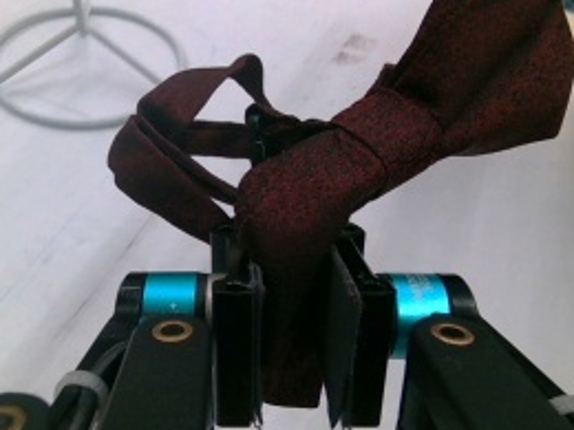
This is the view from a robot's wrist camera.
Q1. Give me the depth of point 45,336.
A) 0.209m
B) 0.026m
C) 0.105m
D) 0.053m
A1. A

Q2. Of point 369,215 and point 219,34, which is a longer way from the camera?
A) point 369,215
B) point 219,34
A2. B

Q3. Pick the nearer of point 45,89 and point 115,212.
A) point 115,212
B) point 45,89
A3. A

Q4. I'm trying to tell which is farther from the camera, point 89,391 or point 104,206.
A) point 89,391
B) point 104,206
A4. B

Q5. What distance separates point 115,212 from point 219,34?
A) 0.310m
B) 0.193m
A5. B

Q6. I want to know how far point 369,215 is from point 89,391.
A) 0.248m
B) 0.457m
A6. A

